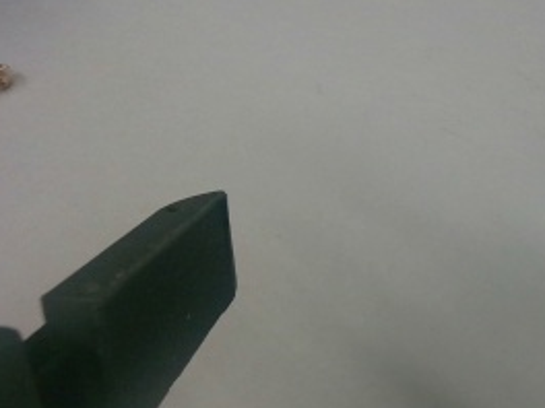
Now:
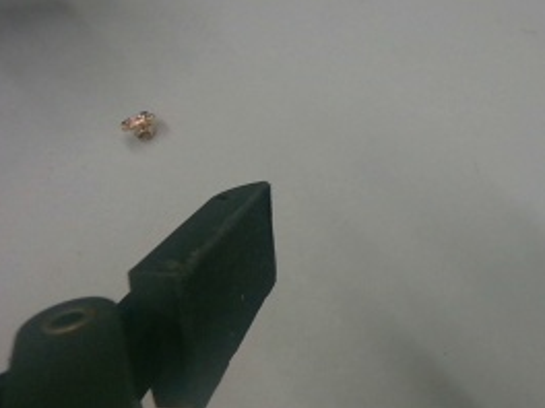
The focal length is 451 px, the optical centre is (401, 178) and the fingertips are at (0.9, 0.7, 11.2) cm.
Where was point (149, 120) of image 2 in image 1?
[2, 71]
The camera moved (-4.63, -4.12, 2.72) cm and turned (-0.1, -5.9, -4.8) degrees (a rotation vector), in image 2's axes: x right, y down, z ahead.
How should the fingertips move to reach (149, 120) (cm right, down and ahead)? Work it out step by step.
Match in image 1: (2, 71)
Lens distortion: small
With the camera's turn undone = (2, 71) rotated by (0.1, 5.9, 4.8) degrees = (87, 50)
Parallax in y = 50 − 120 = -70 px
Pixels from centre = 50 − 178 = -128 px
Depth = (focal length × move down − pixels from centre × move ahead) ÷ parallax = (451 × (-4.12) − (-128) × 2.72) ÷ (-70) = (-1858.12 − (-348.16)) ÷ (-70) = -1509.96 ÷ (-70) = 21.6 cm
Right of the camera = (x − centre x) × depth ÷ focal length = (149 − 401) × 21.6 ÷ 451 = -12.1 cm
Down from the camera = (y − centre y) × depth ÷ focal length = (120 − 178) × 21.6 ÷ 451 = -2.8 cm
Offset = (right, down, depth) − fingertips = (-12.1, -2.8, 21.6) − (0.9, 0.7, 11.2) = (-13.0, -3.5, 10.4) cm
Between the fingers? no
